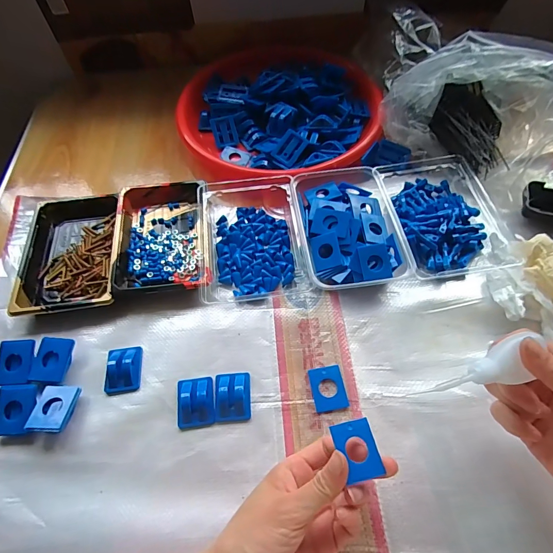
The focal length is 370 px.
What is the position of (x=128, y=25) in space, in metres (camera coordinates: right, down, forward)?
(-0.250, -0.425, 0.619)

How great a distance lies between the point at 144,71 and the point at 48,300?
469mm

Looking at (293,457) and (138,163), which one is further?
(138,163)

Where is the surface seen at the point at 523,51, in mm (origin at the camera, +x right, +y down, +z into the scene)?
(314, -286, 464)

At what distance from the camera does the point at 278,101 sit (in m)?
0.55

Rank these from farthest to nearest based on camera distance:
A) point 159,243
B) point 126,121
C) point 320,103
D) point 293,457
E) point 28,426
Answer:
point 126,121 > point 320,103 > point 159,243 > point 28,426 > point 293,457

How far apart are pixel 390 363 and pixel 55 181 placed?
0.51 m

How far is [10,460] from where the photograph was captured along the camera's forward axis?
331mm

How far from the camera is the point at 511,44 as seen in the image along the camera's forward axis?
469 millimetres

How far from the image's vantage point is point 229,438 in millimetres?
337

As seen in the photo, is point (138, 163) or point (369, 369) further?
point (138, 163)

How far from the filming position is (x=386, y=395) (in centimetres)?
35.1

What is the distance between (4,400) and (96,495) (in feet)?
0.42

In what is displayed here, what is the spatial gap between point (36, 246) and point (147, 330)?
191 millimetres

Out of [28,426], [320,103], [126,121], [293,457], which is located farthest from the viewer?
[126,121]

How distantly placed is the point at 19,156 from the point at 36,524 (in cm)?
49.7

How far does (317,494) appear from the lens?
0.837 ft

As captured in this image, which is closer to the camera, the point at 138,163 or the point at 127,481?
the point at 127,481

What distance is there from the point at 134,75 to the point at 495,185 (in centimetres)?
62.2

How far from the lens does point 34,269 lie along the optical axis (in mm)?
437

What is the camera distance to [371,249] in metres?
0.40

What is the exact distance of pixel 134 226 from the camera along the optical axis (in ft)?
1.53

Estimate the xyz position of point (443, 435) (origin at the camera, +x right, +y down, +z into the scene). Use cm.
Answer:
(15.1, 14.4, 33.1)
